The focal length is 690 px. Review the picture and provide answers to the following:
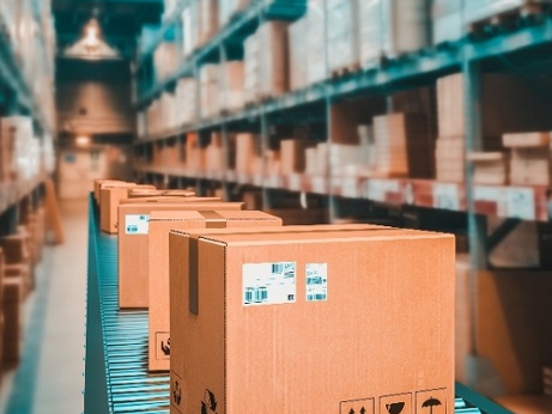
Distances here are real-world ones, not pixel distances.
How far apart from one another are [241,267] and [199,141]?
341 inches

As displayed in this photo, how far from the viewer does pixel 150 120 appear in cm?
1444

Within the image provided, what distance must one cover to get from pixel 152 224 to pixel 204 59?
7.81m

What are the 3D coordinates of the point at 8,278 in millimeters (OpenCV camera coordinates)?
(-2079, 553, 5457)

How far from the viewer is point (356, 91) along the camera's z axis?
479cm

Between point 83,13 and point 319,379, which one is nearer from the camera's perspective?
point 319,379

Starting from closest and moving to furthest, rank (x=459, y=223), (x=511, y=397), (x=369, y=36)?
(x=511, y=397) < (x=369, y=36) < (x=459, y=223)

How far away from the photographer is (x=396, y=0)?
360 cm

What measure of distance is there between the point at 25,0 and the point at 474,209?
15.0ft

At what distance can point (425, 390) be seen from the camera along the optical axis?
1158 millimetres

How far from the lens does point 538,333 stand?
3.30 metres

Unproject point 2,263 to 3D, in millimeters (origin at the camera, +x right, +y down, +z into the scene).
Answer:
(-1931, 401, 4953)

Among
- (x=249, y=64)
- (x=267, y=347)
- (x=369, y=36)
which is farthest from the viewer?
(x=249, y=64)

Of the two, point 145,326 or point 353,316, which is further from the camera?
point 145,326

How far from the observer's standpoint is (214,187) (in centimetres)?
1003

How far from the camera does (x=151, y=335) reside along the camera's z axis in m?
1.63

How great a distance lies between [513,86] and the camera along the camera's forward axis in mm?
3293

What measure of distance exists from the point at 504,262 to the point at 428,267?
2499 mm

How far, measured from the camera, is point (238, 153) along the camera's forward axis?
23.9 ft

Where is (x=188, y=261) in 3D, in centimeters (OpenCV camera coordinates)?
(-15, 10, 123)

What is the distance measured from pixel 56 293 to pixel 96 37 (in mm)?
7406

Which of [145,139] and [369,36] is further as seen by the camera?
[145,139]

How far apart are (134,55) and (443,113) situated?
15.2 metres
